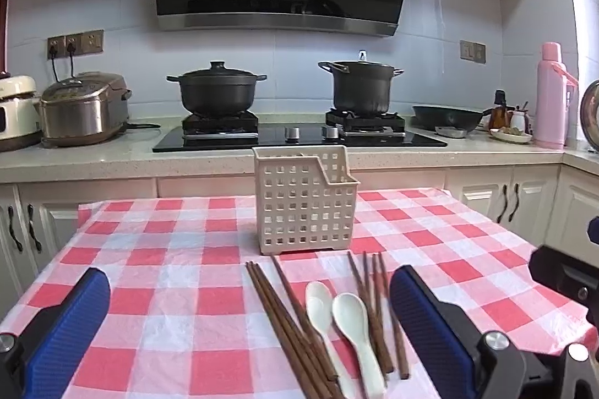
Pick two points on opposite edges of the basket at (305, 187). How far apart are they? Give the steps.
Real size ≈ 14.5 cm
Opposite edges: (256, 201), (356, 196)
Size in the image = √((356 − 256)² + (201 − 196)²) = 100 px
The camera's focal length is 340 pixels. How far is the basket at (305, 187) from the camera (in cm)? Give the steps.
Distance from the camera = focal length × real size / size in the image = 340 × 14.5 / 100 = 49.3 cm
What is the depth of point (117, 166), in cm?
71.2
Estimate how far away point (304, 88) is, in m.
1.301
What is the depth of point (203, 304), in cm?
37.7
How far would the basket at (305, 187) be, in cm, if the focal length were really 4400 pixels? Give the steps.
Distance from the camera = focal length × real size / size in the image = 4400 × 14.5 / 100 = 638.0 cm
